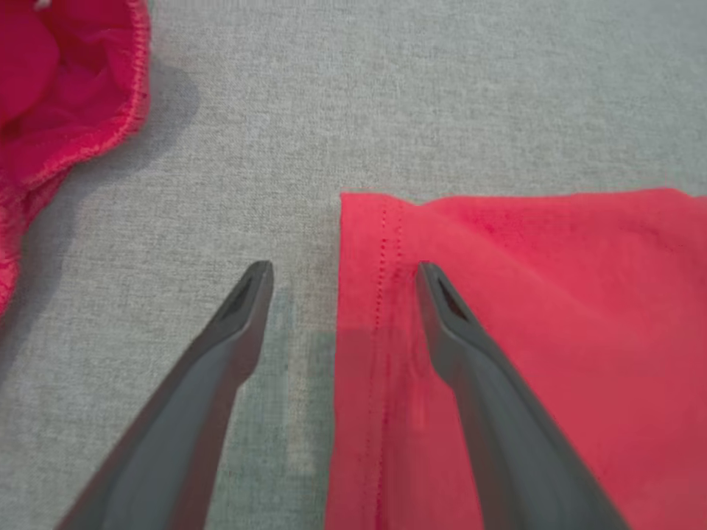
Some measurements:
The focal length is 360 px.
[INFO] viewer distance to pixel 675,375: 5.2 in.
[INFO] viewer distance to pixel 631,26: 7.5 in.
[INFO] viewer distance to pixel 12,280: 4.3 in.
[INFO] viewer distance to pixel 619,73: 7.0 in.
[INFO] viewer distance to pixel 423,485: 4.6 in.
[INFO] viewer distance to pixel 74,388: 4.8 in.
